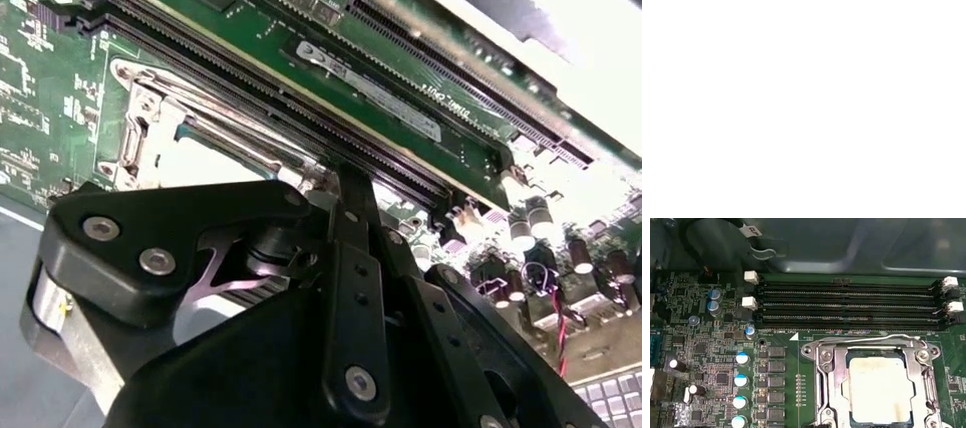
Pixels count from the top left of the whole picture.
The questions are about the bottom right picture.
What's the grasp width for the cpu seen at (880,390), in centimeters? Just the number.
4.8
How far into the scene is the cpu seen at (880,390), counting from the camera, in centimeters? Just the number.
16.9
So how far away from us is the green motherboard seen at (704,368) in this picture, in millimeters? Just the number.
174
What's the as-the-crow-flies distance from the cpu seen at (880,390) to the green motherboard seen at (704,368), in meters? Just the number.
0.121
